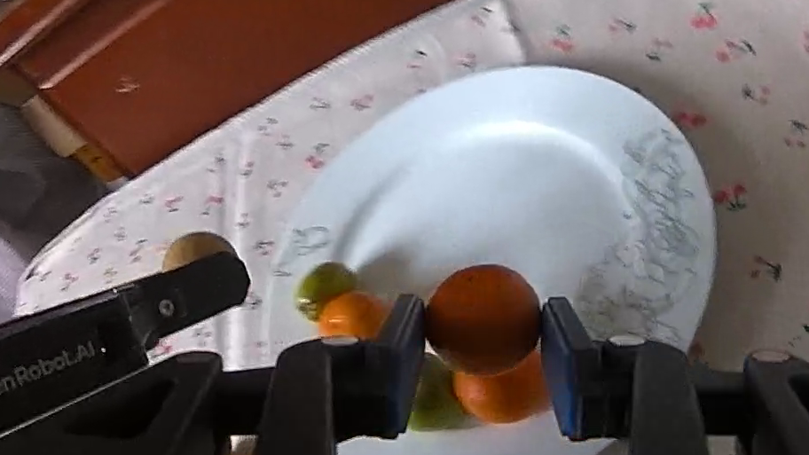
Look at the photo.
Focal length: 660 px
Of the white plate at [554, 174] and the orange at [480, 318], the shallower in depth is the orange.
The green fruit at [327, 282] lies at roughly 0.276 m from the camera.
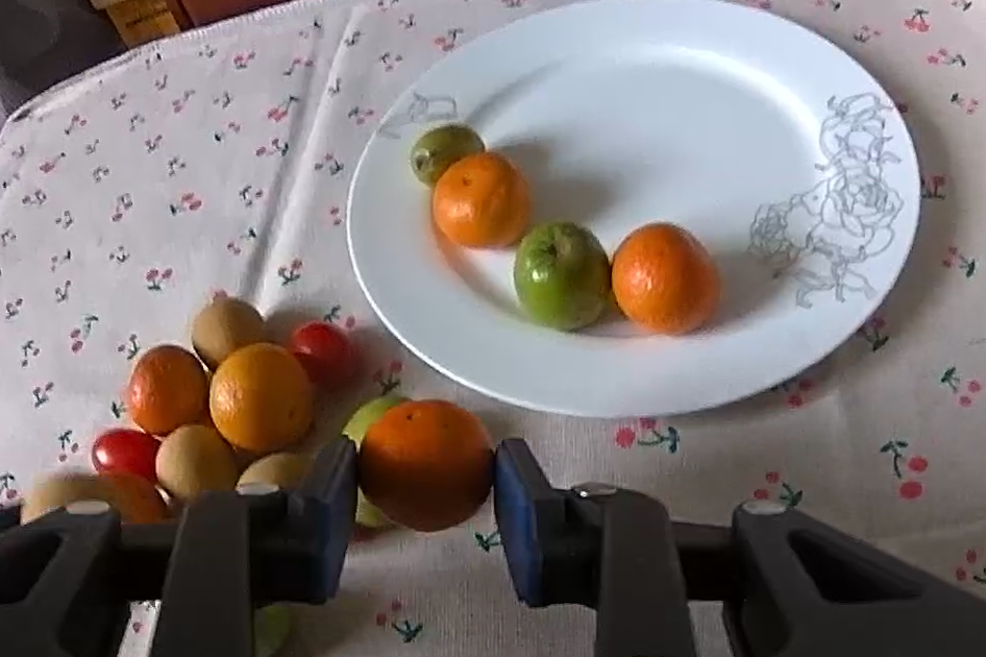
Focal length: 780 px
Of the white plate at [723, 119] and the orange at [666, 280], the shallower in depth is the orange.
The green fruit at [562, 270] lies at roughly 0.216 m from the camera.
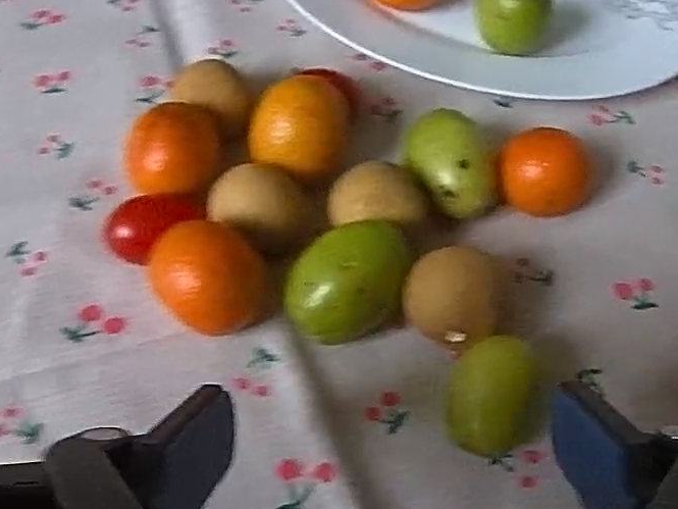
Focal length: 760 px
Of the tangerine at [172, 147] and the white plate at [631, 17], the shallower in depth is the tangerine.
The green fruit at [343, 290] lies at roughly 0.192 m from the camera.
